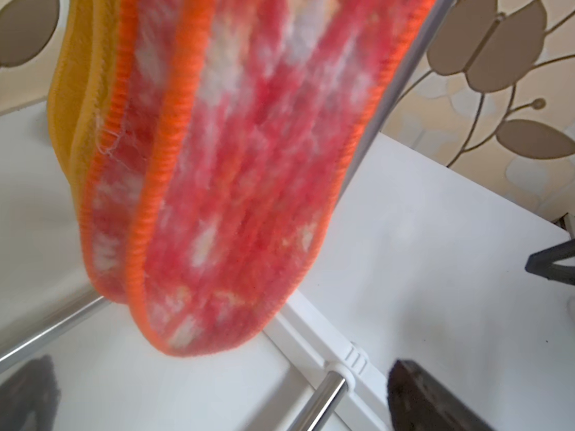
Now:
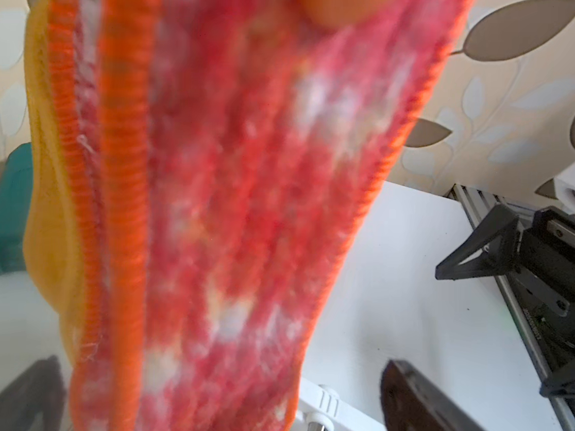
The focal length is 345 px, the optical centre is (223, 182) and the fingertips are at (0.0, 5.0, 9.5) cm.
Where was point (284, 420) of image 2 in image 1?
[308, 252]
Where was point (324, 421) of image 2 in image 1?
[346, 374]
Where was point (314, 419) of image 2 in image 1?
[335, 369]
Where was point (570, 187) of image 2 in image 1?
out of view
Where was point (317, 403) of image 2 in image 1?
[343, 355]
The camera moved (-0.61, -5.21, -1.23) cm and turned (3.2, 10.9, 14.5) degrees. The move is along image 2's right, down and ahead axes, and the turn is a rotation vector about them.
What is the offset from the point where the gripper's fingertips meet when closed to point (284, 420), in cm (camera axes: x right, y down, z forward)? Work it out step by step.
In image 1: (308, 252)
Lens distortion: small
Corrected for the turn = (308, 252) rotated by (-3.2, -10.9, -14.5) degrees = (259, 255)
Shift in y = 255 - 420 = -165 px
Pixels from centre = 255 - 182 = 73 px
Depth = (focal length * move down - pixels from centre * move ahead) / shift = (345 * (-5.21) - 73 * (-1.23)) / (-165) = (-1797.45 - (-89.79)) / (-165) = -1707.66 / (-165) = 10.3 cm
Right of the camera ~ 1.8 cm
Down from the camera ~ 6.6 cm
Offset = (right, down, depth) - fingertips = (1.8, 6.6, 10.3) - (0.0, 5.0, 9.5) = (1.8, 1.6, 0.8) cm
Between the fingers? no
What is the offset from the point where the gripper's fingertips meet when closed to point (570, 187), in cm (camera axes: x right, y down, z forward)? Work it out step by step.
In image 1: out of view, so can't triangulate
Depth ~ 21.9 cm
Right of the camera = (x - centre x) * depth / focal length = (570 - 223) * 21.9 / 345 = 22.0 cm
Down from the camera = (y - centre y) * depth / focal length = (187 - 182) * 21.9 / 345 = 0.3 cm
Offset = (right, down, depth) - fingertips = (22.0, 0.3, 21.9) - (0.0, 5.0, 9.5) = (22.0, -4.7, 12.4) cm
Between the fingers? no
